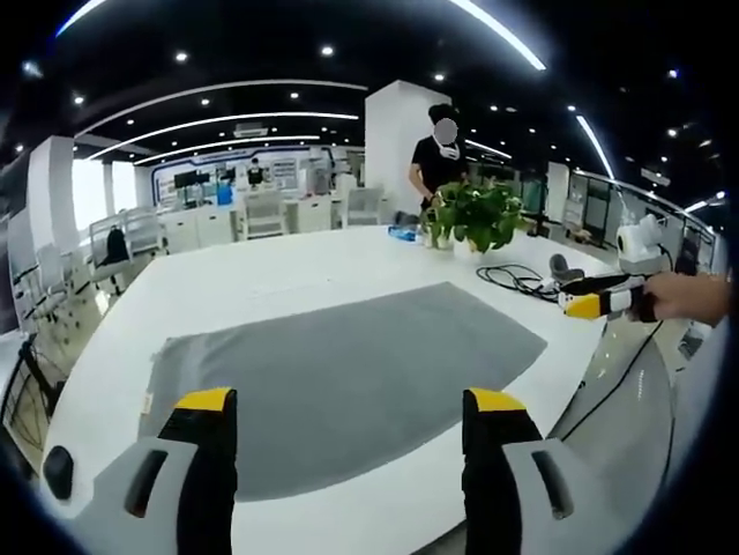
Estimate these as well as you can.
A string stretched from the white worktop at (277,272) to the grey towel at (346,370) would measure 45 centimetres.
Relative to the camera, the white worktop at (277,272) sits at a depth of 71 centimetres.
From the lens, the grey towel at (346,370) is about 35 centimetres away.
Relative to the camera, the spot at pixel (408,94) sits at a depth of 282 centimetres.
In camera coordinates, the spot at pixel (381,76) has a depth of 293 centimetres.
